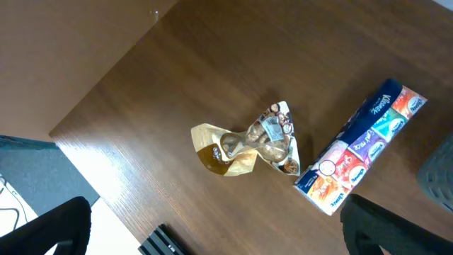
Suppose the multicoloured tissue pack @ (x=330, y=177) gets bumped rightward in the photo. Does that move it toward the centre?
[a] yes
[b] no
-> [b] no
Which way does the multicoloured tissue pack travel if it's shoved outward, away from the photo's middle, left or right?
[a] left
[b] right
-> [b] right
